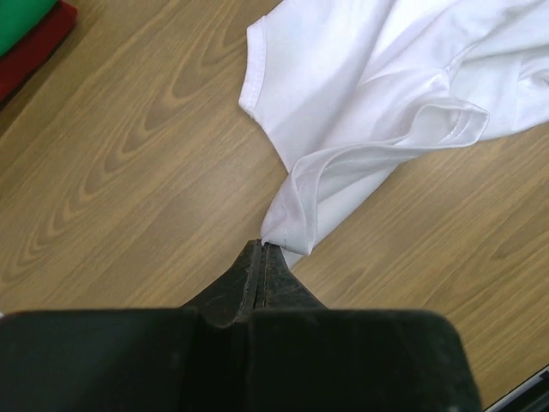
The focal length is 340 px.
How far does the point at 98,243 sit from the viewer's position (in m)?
0.29

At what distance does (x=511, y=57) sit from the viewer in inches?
9.73

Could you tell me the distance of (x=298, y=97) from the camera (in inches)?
10.39

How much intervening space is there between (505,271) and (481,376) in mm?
99

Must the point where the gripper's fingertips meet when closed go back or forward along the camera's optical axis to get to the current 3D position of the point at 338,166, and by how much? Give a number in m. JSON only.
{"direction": "forward", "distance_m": 0.026}

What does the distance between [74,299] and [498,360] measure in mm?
386

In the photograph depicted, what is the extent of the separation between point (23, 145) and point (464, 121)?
1.132ft

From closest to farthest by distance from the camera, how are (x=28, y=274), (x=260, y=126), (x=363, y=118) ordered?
(x=363, y=118)
(x=260, y=126)
(x=28, y=274)

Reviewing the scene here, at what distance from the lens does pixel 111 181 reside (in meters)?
0.28

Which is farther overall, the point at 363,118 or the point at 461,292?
the point at 461,292

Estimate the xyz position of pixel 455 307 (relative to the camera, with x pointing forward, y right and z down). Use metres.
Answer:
(0.289, 0.156, 0.084)

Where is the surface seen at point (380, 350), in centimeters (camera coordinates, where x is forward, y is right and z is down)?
(3.2, 1.0, 1.3)

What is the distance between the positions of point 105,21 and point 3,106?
112 millimetres

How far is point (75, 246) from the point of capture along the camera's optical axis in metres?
0.29

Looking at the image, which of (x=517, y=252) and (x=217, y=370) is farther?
(x=517, y=252)

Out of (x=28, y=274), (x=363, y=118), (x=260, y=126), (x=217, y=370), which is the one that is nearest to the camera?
(x=217, y=370)

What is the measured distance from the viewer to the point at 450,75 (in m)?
0.24

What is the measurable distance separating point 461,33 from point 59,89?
1.022ft

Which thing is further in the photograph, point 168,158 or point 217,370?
point 168,158

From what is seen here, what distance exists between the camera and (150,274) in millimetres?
296

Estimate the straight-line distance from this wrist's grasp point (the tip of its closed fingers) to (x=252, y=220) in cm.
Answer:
13.6

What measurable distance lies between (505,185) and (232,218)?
0.23 metres

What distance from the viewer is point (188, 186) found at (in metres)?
0.28

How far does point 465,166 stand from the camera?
0.27 metres

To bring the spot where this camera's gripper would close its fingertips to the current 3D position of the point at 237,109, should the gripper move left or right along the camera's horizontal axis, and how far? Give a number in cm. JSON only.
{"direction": "left", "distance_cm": 2.6}

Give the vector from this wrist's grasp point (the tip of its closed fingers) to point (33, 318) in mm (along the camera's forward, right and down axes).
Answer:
(-116, -19, -5)

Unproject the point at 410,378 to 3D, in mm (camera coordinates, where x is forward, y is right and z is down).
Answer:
(30, 12, 15)
